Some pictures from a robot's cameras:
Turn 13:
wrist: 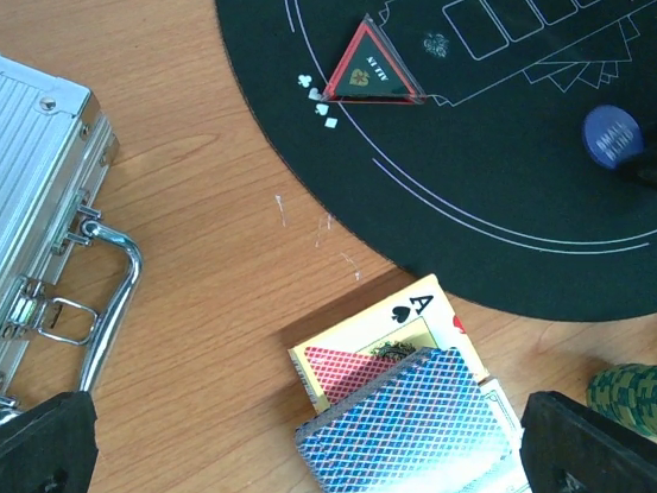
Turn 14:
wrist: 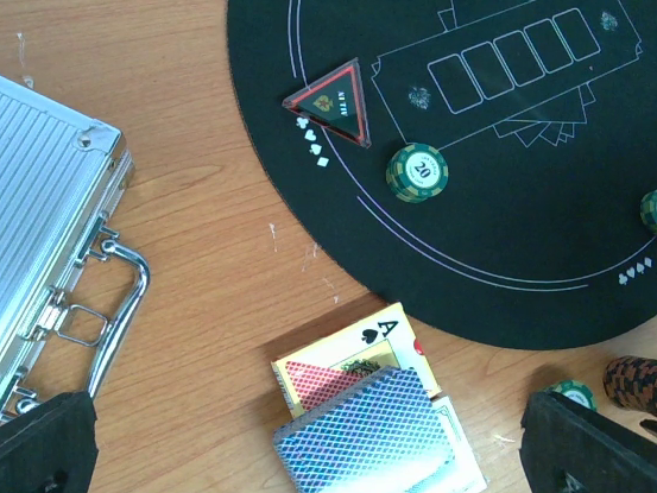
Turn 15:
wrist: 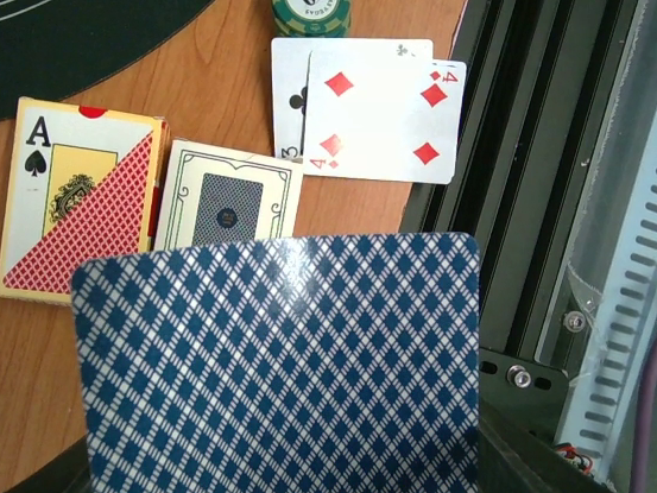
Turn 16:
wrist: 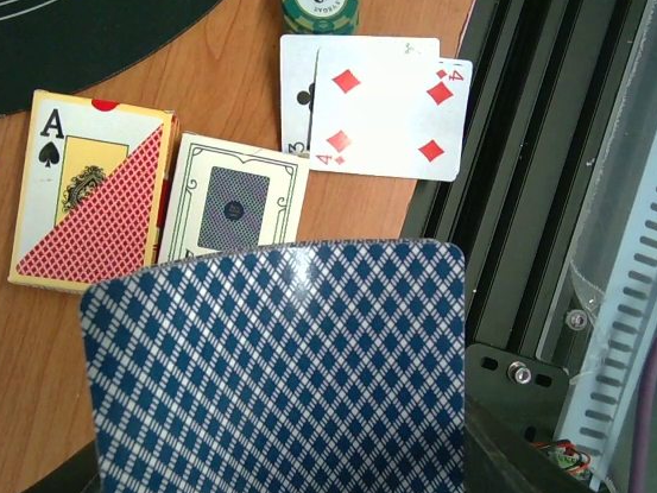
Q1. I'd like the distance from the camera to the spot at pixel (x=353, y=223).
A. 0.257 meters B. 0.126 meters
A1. A

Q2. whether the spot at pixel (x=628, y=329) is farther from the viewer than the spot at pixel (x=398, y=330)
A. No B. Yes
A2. B

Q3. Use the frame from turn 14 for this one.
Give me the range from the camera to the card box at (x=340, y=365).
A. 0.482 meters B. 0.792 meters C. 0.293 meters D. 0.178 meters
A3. C

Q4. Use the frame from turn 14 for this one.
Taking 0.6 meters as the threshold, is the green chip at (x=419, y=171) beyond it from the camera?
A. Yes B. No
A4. B

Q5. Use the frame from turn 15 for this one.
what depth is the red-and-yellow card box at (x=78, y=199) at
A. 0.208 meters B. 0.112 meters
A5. A

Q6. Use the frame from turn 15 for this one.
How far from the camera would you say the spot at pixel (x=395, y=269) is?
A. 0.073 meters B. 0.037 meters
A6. A

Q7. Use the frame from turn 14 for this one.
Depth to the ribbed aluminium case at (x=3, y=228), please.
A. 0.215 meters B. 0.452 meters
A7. A

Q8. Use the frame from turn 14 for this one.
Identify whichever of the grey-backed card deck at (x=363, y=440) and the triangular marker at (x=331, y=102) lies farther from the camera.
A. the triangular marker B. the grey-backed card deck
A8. A

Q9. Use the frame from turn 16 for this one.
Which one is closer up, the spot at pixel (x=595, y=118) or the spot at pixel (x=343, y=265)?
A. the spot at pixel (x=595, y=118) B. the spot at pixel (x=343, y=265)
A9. B

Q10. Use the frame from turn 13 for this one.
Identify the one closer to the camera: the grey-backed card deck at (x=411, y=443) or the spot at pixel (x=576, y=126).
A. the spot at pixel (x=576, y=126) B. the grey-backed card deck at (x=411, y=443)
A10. B

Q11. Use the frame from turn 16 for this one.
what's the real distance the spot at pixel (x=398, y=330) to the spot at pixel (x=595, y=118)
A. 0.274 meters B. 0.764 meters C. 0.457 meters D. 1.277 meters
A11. A

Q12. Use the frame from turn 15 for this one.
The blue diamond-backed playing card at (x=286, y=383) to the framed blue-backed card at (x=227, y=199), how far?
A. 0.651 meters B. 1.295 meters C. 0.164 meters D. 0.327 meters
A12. C

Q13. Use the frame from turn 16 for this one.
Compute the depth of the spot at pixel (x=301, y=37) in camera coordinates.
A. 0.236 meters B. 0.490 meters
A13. A

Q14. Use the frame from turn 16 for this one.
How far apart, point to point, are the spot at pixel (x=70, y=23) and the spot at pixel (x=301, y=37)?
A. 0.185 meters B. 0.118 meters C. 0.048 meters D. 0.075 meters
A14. B

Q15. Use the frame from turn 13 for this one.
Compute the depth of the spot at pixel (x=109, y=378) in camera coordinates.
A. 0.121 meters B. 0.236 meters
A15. B

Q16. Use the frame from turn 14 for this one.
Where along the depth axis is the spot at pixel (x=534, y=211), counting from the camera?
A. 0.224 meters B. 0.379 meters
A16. B

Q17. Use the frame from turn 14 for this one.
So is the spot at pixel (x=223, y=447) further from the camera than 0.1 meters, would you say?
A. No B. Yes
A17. B

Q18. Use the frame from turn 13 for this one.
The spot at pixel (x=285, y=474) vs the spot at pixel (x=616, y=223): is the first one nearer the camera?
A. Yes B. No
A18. A

